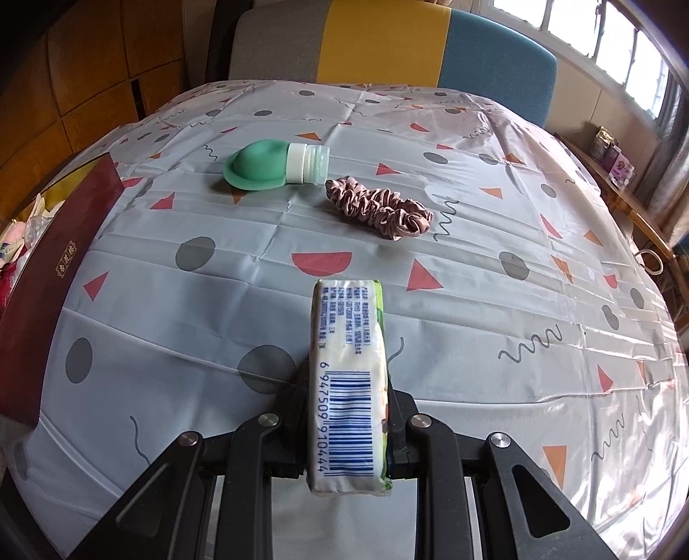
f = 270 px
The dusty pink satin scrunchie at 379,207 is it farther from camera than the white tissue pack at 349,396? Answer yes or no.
yes

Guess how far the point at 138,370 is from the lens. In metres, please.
Roughly 0.112 m.

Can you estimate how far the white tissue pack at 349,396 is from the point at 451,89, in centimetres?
roughly 87.0 cm

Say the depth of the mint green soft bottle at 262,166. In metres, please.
Approximately 0.183 m.

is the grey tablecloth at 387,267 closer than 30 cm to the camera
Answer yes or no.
yes

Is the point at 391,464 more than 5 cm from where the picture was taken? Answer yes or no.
yes

